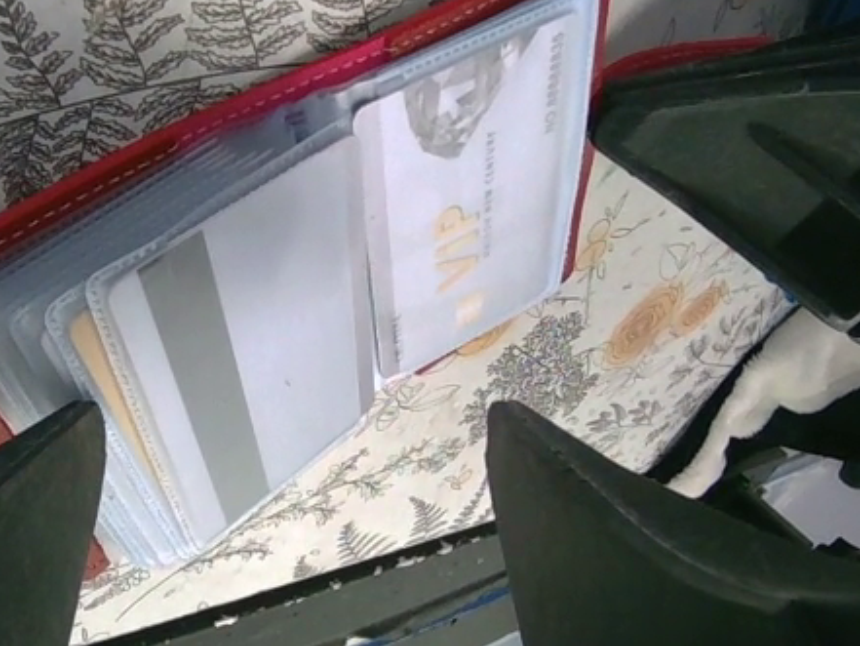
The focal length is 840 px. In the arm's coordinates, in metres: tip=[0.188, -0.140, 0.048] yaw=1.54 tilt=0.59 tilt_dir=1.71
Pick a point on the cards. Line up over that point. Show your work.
Cards: pixel (260, 330)
Going straight down, the gripper lands at: (242, 338)
Offset right in the picture ≈ 0.005 m
Offset up in the picture ≈ -0.002 m
Picture right, in the arm's axes = (cos(yaw), sin(yaw)) = (cos(1.54), sin(1.54)) = (0.031, 1.000)
Picture up, in the arm's axes = (-sin(yaw), cos(yaw)) = (-1.000, 0.031)
Move = offset right × picture right + offset up × picture up = 0.005 × (0.031, 1.000) + (-0.002) × (-1.000, 0.031) = (0.002, 0.005) m
Target = tip + move = (0.188, -0.140) + (0.002, 0.005) = (0.190, -0.135) m
Distance to move = √(0.002² + 0.005²) = 0.005 m
Lined up before moving (within 0.02 m)? 0.005 < 0.02, so yes
